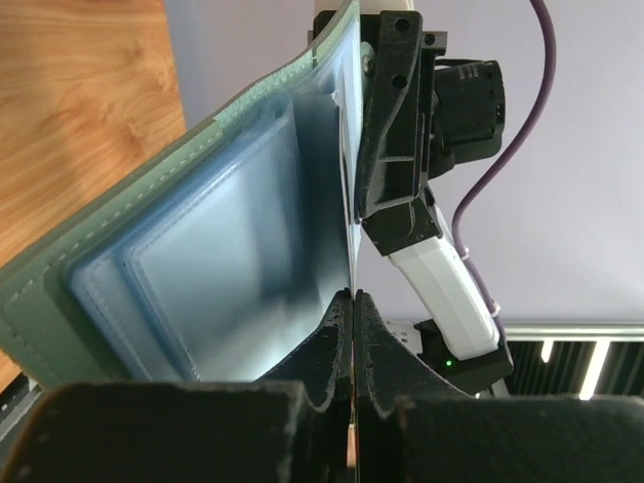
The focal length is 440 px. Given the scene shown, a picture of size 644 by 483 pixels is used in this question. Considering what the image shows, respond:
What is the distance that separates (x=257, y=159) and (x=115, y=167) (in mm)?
428

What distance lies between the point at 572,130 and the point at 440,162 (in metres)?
0.46

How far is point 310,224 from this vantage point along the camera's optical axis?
5.64 inches

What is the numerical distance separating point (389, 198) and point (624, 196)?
0.67m

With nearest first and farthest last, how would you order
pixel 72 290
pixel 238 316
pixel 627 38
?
pixel 72 290
pixel 238 316
pixel 627 38

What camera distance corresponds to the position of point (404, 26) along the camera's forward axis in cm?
23.0

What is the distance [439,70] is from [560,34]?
0.43 metres

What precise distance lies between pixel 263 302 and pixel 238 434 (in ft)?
0.32

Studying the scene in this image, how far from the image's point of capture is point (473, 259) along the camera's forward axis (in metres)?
0.79

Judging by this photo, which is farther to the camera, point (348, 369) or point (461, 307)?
point (461, 307)

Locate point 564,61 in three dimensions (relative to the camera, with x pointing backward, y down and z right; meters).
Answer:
(-0.627, -0.267, 0.359)

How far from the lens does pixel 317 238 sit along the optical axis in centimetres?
14.8

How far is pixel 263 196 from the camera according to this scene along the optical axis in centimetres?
11.7

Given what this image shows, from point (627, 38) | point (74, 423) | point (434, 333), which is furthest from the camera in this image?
point (627, 38)

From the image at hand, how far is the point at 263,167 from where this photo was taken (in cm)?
11.5

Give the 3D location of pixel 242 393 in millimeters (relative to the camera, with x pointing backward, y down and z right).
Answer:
(-35, 12, -6)

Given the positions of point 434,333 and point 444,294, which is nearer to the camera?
point 444,294

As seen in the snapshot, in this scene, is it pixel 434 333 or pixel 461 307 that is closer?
pixel 461 307

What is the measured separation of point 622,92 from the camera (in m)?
0.64

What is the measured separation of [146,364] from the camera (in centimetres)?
9.4

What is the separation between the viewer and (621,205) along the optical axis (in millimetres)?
717

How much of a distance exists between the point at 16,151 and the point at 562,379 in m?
4.00

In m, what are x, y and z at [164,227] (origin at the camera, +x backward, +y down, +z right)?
(-0.091, -0.003, -0.031)
